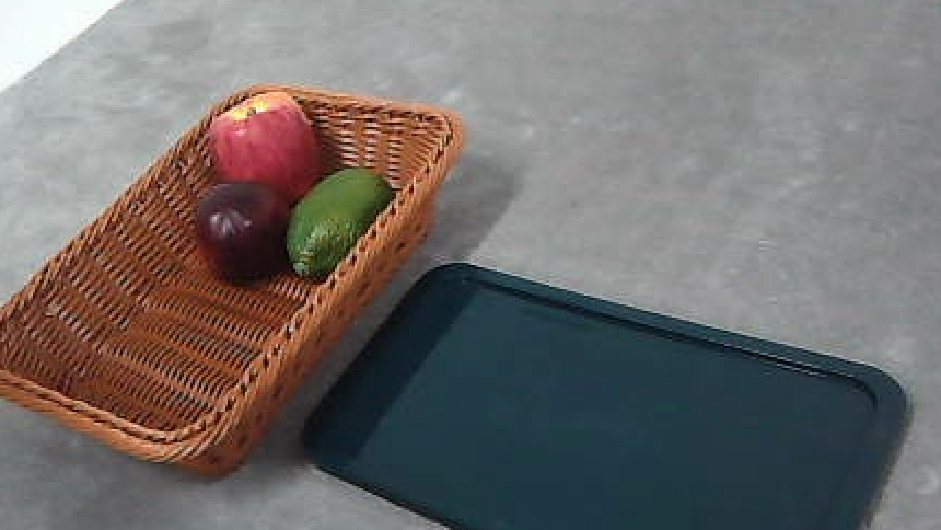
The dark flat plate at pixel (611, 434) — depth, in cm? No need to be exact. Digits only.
49
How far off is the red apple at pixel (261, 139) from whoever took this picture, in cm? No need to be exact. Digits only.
62
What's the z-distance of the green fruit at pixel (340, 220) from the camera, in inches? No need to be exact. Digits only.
23
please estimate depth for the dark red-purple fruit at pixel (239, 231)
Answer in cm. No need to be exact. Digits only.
59
